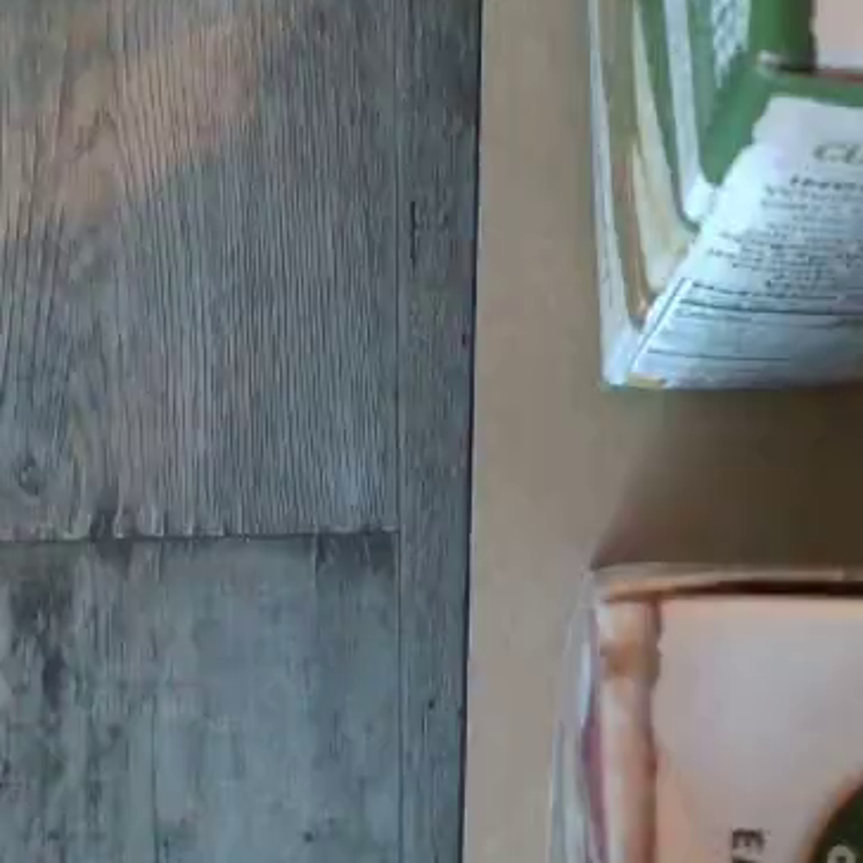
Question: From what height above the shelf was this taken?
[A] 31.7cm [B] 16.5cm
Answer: A

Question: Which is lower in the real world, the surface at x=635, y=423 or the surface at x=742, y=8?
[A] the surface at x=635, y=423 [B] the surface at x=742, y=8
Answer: A

